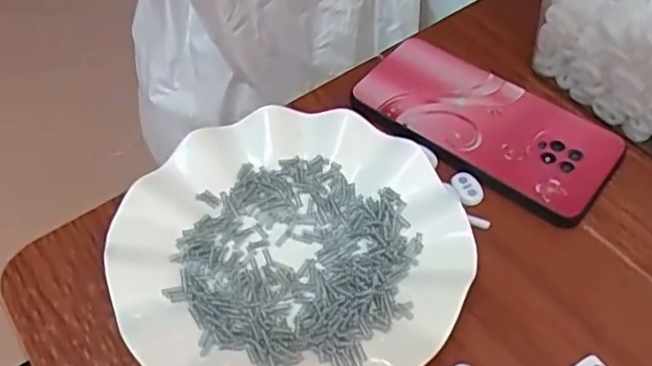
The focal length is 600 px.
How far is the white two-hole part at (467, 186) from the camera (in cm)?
36.4
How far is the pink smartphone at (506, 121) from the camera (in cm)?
38.6
